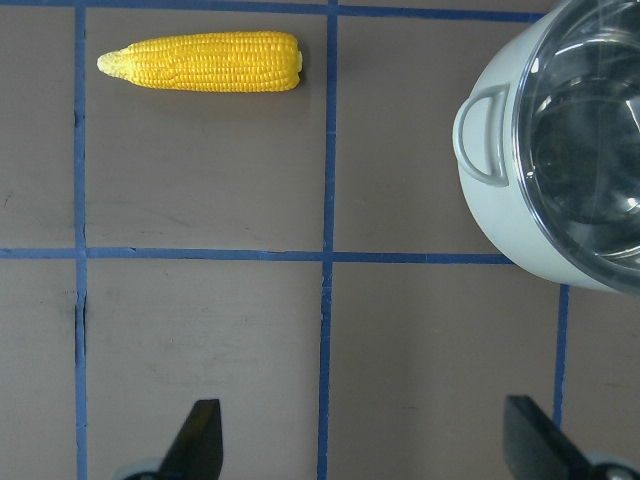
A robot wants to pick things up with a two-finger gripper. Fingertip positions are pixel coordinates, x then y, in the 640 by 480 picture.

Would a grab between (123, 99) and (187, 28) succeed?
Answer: Yes

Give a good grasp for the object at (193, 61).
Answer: [[201, 31], [202, 105]]

